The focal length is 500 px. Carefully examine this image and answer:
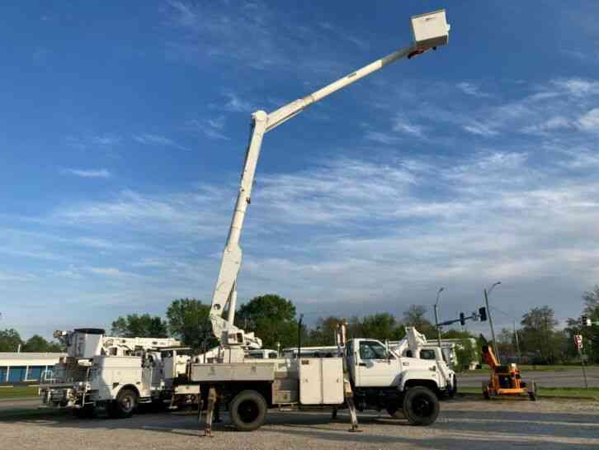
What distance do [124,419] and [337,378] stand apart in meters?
8.95

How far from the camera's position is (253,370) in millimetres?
13922

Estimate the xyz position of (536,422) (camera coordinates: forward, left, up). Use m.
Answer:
(14.49, -6.87, -5.71)

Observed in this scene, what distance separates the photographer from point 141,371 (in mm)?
19438

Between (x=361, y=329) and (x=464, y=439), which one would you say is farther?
(x=361, y=329)

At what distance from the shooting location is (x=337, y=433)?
43.1ft

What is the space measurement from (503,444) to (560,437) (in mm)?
1900

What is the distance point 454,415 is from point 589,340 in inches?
1761

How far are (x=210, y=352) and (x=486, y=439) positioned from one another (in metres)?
9.04

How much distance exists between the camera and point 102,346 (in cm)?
1988

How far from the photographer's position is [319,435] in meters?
12.8

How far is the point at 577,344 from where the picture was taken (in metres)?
27.8

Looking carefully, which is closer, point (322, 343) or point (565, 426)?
point (565, 426)

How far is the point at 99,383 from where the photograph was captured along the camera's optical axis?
1825 centimetres

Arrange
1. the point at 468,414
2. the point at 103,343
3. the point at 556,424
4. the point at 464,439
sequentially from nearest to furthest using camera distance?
the point at 464,439 → the point at 556,424 → the point at 468,414 → the point at 103,343

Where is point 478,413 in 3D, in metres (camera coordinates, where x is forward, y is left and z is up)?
(17.09, -6.10, -6.43)

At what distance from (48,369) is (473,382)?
30.0m

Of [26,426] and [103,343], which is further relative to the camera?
[103,343]

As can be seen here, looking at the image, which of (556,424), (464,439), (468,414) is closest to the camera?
(464,439)

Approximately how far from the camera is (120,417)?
18.6m

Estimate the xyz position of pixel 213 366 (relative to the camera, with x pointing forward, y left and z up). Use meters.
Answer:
(13.89, 2.39, -3.92)

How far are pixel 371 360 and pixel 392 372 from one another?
696mm

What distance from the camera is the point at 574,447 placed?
10414 millimetres
